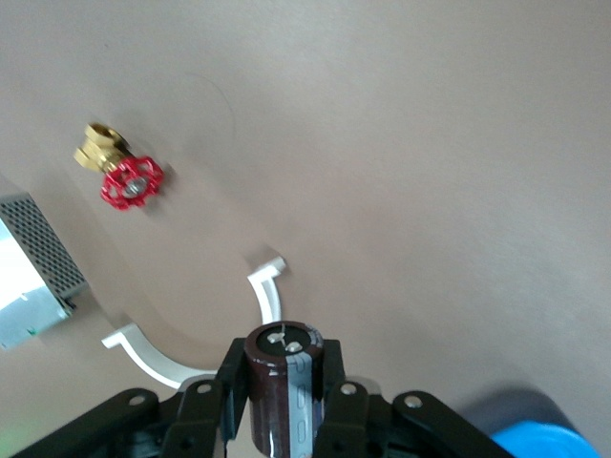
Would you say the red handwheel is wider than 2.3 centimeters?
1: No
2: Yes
2
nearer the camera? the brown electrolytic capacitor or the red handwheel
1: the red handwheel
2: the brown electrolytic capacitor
2
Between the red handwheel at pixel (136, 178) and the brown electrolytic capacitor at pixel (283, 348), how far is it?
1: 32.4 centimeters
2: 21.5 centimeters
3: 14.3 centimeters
2
